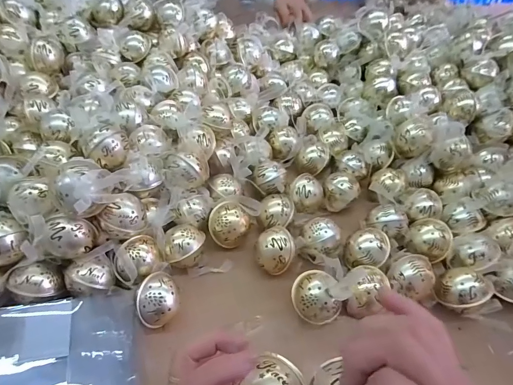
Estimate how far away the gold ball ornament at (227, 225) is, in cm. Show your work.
Endpoints: (229, 200), (229, 249)
Actual span ≈ 6.4 cm
Span in pixels = 249 - 200 = 49 px
Focal length ≈ 350 px
Distance from the camera = focal length * actual span / span in pixels = 350 * 6.4 / 49 = 45.7 cm
